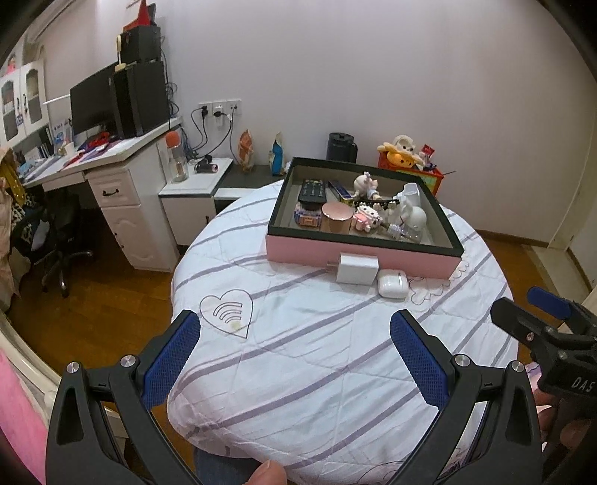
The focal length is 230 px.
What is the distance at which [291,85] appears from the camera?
96.9 cm

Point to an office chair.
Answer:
(49,239)

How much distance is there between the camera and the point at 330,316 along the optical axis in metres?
0.257

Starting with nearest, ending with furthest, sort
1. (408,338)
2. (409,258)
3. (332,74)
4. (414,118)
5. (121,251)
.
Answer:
(408,338) < (409,258) < (332,74) < (414,118) < (121,251)

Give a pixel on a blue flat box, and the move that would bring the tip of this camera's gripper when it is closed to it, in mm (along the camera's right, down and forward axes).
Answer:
(338, 190), offset (89, -140, 300)

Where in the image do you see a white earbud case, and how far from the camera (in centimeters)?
(392, 284), 27.6 centimeters

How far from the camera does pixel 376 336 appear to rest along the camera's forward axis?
0.237 m

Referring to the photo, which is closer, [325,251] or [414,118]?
[325,251]

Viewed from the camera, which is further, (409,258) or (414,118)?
(414,118)

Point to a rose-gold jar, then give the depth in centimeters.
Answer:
(337, 217), 30.7 centimeters

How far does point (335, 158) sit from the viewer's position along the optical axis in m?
1.099

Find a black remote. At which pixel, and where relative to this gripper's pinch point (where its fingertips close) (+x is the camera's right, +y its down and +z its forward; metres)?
[312, 189], offset (0.035, -0.132, 0.262)

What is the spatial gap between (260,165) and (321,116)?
1.455 feet

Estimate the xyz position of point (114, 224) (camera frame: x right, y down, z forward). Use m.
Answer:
(-0.913, -0.108, 0.916)

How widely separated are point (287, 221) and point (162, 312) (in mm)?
988

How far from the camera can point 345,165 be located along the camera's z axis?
0.445 m

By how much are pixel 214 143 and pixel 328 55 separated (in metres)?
0.802

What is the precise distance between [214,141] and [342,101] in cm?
74.8

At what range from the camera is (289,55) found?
85.3 cm

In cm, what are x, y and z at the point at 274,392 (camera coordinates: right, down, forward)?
(-1.8, 14.2, 18.9)

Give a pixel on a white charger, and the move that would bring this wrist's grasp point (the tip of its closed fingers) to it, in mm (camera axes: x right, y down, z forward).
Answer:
[356, 268], offset (79, -7, 145)

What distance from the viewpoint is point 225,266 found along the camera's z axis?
12.01 inches

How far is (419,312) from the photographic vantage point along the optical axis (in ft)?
0.851
